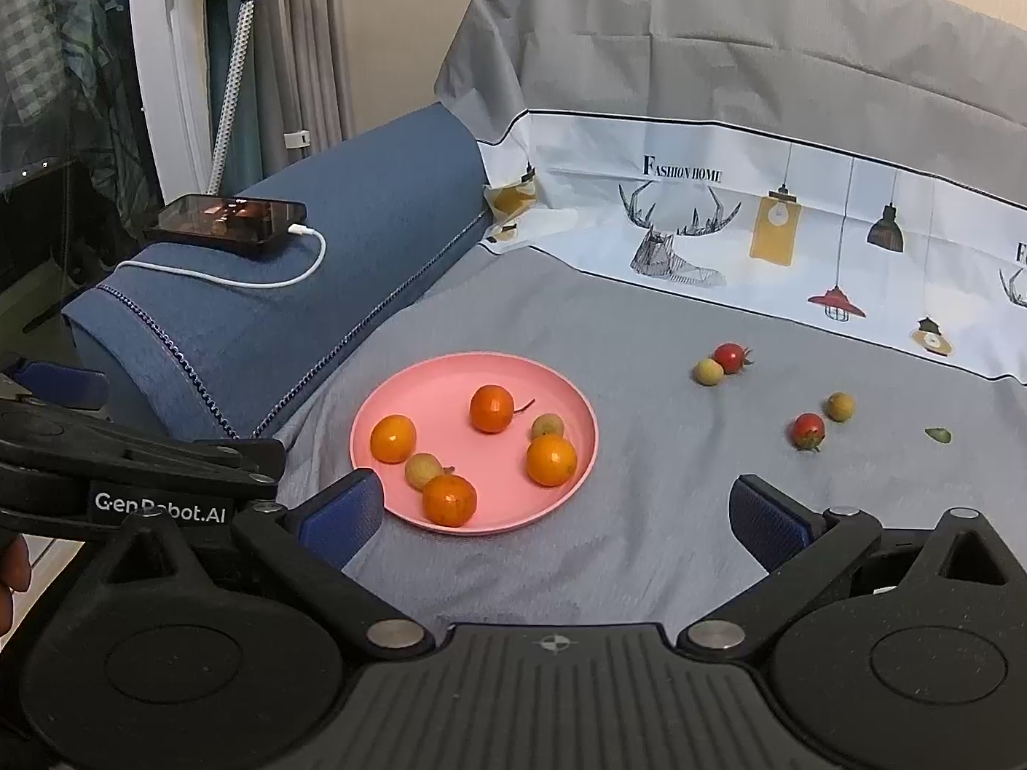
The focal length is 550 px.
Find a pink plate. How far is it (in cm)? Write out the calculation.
Pixel: (435, 391)
Edge pixels: (350, 443), (597, 443)
Apparent size = 597 - 350 = 247 px
Actual size ≈ 19.8 cm
Depth = focal length × actual size / apparent size = 550 × 19.8 / 247 = 44.1 cm
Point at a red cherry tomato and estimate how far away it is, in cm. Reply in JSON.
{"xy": [807, 431], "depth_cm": 44.3}
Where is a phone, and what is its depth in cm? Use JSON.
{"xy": [248, 227], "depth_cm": 40.4}
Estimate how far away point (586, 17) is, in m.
0.694
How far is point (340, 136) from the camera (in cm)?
107.6
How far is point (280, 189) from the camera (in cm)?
50.4
